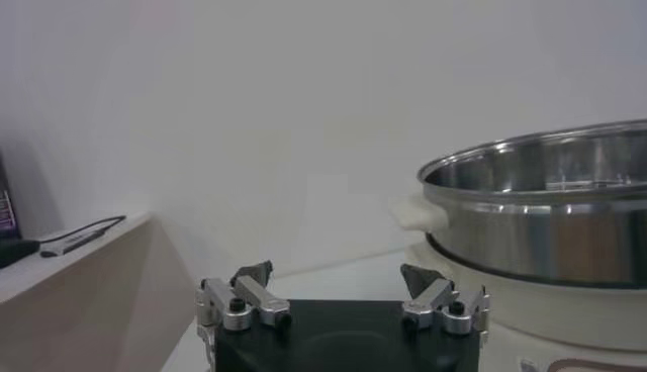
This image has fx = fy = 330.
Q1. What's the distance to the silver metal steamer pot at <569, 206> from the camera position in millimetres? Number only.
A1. 238

